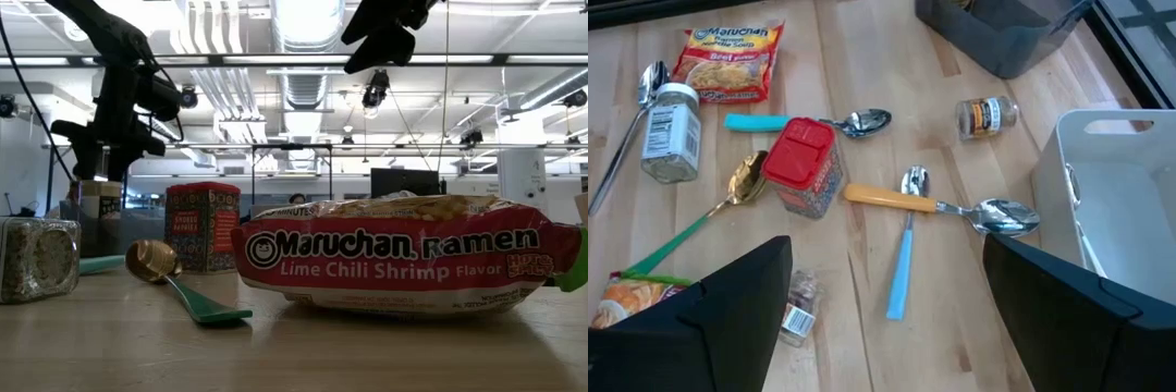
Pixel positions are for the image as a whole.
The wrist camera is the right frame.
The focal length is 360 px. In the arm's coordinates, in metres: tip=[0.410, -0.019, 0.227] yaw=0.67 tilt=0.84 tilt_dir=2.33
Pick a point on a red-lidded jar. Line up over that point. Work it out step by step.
Red-lidded jar: pixel (806, 164)
Going straight down, the gripper lands at: (903, 334)
Gap right in the picture ≈ -0.075 m
Gap up in the picture ≈ 0.129 m
Picture right, in the arm's axes = (cos(yaw), sin(yaw)) = (cos(0.67), sin(0.67)) = (0.784, 0.621)
Picture up, in the arm's axes = (-sin(yaw), cos(yaw)) = (-0.621, 0.784)
Move = gap right · picture right + gap up · picture up = -0.075 · (0.784, 0.621) + 0.129 · (-0.621, 0.784) = (-0.139, 0.055) m
Target = tip + move = (0.410, -0.019) + (-0.139, 0.055) = (0.271, 0.036) m
Length of the move = √((-0.139)² + 0.055²) = 0.149 m
Lined up to begin with (within 0.02 m)? 0.149 ≥ 0.02, so no
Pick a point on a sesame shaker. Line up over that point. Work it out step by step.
Sesame shaker: pixel (668, 129)
Going straight down, the gripper lands at: (903, 334)
Gap right in the picture ≈ -0.236 m
Gap up in the picture ≈ 0.198 m
Picture right, in the arm's axes = (cos(yaw), sin(yaw)) = (cos(0.67), sin(0.67)) = (0.784, 0.621)
Picture up, in the arm's axes = (-sin(yaw), cos(yaw)) = (-0.621, 0.784)
Move = gap right · picture right + gap up · picture up = -0.236 · (0.784, 0.621) + 0.198 · (-0.621, 0.784) = (-0.308, 0.009) m
Target = tip + move = (0.410, -0.019) + (-0.308, 0.009) = (0.102, -0.010) m
Length of the move = √((-0.308)² + 0.009²) = 0.308 m
Lined up to begin with (within 0.02 m)? 0.308 ≥ 0.02, so no
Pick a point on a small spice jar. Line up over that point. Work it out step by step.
Small spice jar: pixel (985, 115)
Going straight down, the gripper lands at: (903, 334)
Gap right in the picture ≈ 0.096 m
Gap up in the picture ≈ 0.206 m
Picture right, in the arm's axes = (cos(yaw), sin(yaw)) = (cos(0.67), sin(0.67)) = (0.784, 0.621)
Picture up, in the arm's axes = (-sin(yaw), cos(yaw)) = (-0.621, 0.784)
Move = gap right · picture right + gap up · picture up = 0.096 · (0.784, 0.621) + 0.206 · (-0.621, 0.784) = (-0.053, 0.221) m
Target = tip + move = (0.410, -0.019) + (-0.053, 0.221) = (0.357, 0.202) m
Length of the move = √((-0.053)² + 0.221²) = 0.227 m
Lined up to begin with (within 0.02 m)? 0.227 ≥ 0.02, so no
